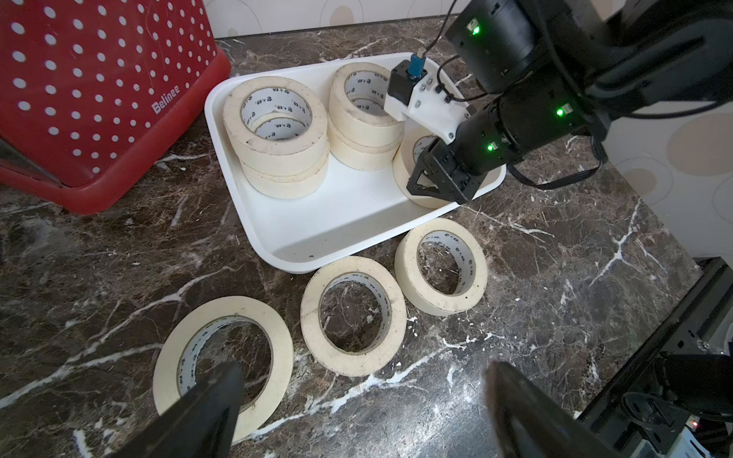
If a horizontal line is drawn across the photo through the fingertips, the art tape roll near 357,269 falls above it.
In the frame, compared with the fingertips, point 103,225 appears higher.
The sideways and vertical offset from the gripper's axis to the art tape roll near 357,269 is 1 cm to the left and 8 cm down.
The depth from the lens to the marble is 27 cm.
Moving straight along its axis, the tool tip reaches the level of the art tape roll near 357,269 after 18 cm.
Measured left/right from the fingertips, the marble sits 27 cm to the left.
